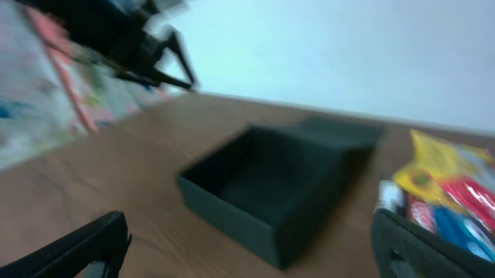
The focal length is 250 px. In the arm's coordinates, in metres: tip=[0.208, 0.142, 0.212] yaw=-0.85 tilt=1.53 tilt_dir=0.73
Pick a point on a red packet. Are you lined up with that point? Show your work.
Red packet: at (473, 196)
Going straight down, the gripper lands: below the picture
Error right in the picture ≈ 0.252 m
Error up in the picture ≈ 0.176 m
Picture right, in the arm's axes = (cos(yaw), sin(yaw)) = (cos(-0.85), sin(-0.85)) = (0.660, -0.751)
Picture up, in the arm's axes = (-sin(yaw), cos(yaw)) = (0.751, 0.660)
Move = error right × picture right + error up × picture up = 0.252 × (0.660, -0.751) + 0.176 × (0.751, 0.660) = (0.298, -0.073) m
New position = tip + move = (0.208, 0.142) + (0.298, -0.073) = (0.506, 0.069) m
Length of the move = √(0.298² + (-0.073)²) = 0.307 m
Lined up (within 0.02 m)? 0.307 ≥ 0.02, so no
